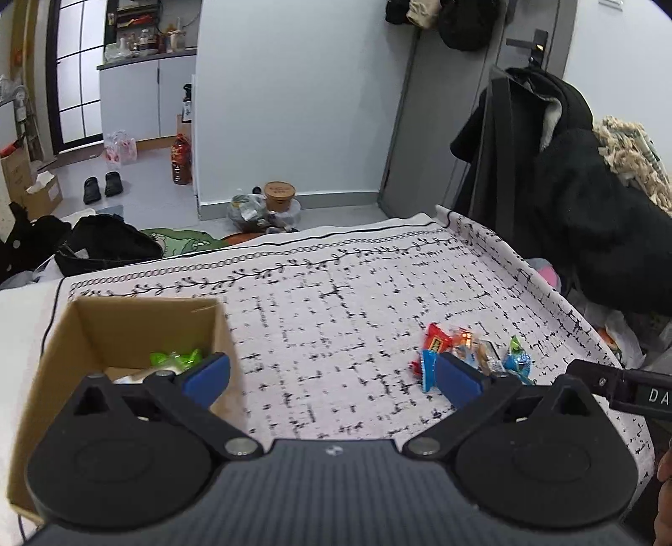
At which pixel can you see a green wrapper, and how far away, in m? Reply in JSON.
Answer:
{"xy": [179, 360], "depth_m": 0.243}

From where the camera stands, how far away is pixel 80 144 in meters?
1.92

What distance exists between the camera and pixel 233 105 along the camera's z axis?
3.442 ft

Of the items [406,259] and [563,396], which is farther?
[406,259]

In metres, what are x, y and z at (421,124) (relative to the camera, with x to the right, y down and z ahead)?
(0.375, -0.668, 1.182)

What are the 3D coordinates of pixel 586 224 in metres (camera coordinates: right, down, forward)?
(0.373, -0.083, 0.345)

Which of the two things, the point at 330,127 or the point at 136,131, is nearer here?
the point at 330,127

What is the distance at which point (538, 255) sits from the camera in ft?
1.46

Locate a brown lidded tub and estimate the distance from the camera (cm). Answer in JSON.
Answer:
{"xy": [279, 195], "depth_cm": 121.1}

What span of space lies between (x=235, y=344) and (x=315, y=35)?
120.2 centimetres

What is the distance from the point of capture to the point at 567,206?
1.190 ft

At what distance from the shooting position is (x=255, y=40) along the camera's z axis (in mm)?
892

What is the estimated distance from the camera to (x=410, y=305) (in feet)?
1.26

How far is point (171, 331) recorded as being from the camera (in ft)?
0.80

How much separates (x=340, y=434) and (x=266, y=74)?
1232mm

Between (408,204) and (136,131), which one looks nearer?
(408,204)

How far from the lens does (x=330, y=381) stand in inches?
11.69

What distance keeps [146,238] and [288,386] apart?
94.8 centimetres

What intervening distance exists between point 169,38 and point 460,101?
203.9cm

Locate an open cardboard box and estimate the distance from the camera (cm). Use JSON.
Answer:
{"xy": [126, 332], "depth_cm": 23.6}
